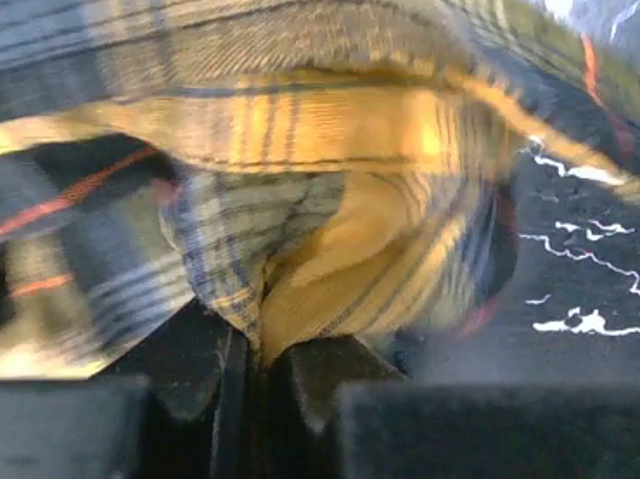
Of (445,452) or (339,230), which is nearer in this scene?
(445,452)

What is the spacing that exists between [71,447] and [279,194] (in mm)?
71

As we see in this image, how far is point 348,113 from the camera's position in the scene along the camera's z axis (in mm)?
101

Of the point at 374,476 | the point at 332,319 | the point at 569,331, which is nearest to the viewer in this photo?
the point at 374,476

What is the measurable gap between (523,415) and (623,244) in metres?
0.249

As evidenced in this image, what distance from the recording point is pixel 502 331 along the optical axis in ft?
0.923

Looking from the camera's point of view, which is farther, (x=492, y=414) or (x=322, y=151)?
(x=322, y=151)

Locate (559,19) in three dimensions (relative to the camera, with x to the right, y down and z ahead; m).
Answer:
(0.081, -0.075, 0.230)

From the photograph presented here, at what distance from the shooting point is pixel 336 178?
10.3cm

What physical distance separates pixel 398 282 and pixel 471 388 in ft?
0.225

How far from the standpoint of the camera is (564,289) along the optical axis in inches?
10.67

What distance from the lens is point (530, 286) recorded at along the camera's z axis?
27.2cm

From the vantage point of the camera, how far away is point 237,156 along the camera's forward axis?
0.322 ft

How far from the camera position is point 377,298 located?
0.334ft

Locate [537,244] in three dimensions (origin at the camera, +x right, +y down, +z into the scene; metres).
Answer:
(0.082, 0.001, 0.264)

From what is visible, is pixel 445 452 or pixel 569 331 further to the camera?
pixel 569 331

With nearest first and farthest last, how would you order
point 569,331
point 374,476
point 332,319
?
point 374,476
point 332,319
point 569,331

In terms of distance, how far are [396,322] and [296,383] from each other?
2.9 cm

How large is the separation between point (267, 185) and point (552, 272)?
19.5 cm

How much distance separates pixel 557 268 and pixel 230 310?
0.654 feet

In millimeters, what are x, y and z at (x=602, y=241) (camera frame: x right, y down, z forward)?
(105, 0, 262)

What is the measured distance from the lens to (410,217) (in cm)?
10.7

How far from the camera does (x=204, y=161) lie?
98mm
